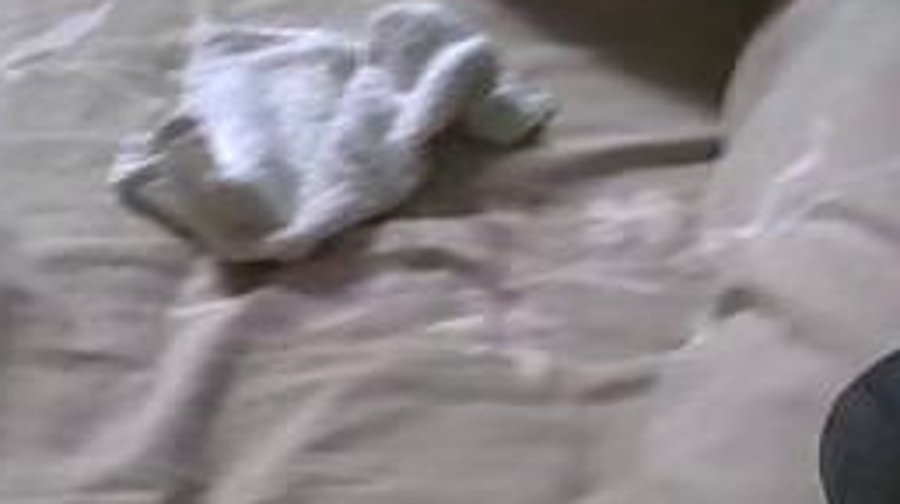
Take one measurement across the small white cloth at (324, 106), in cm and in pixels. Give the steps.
Real span ~ 17.5 cm
Edge pixels: (133, 205), (475, 29)
Span in the image = sqrt((475 - 133)**2 + (205 - 29)**2) = 385 px
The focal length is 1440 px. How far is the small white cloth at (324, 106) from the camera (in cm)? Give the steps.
Distance from the camera = focal length * real span / span in the image = 1440 * 17.5 / 385 = 65.5 cm
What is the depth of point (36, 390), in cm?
54.8
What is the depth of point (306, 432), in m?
0.53
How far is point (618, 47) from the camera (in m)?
0.69
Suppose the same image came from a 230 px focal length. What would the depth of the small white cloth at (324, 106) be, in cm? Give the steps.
Distance from the camera = focal length * real span / span in the image = 230 * 17.5 / 385 = 10.5 cm
